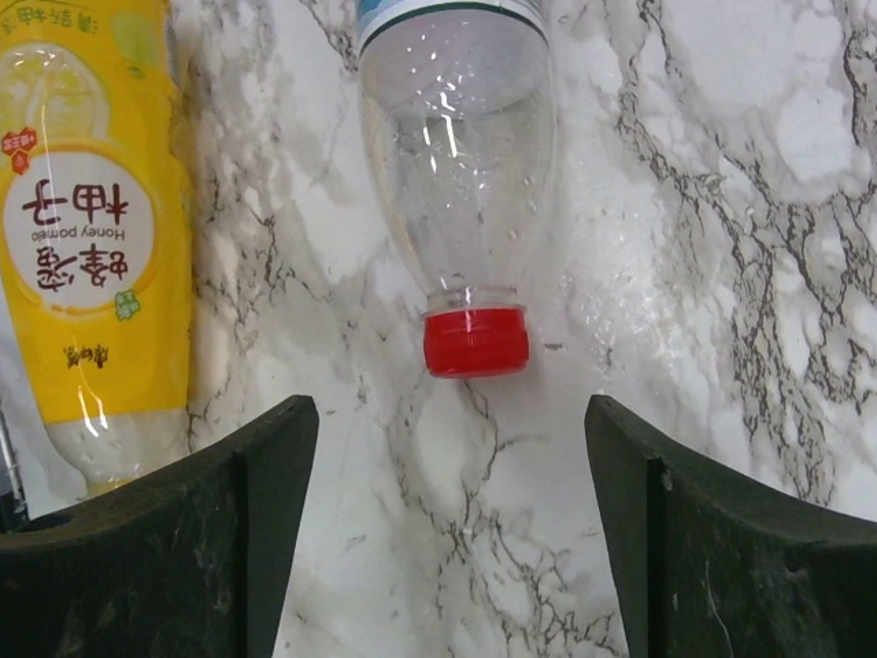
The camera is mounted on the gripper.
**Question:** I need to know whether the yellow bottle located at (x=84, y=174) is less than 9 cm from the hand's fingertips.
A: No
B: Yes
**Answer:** A

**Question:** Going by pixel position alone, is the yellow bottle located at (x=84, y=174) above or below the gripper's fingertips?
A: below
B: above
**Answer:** B

